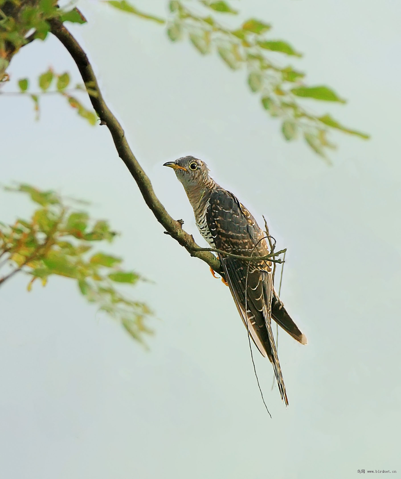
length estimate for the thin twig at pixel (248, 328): 23 centimetres
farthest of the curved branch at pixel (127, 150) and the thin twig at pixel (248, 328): The thin twig
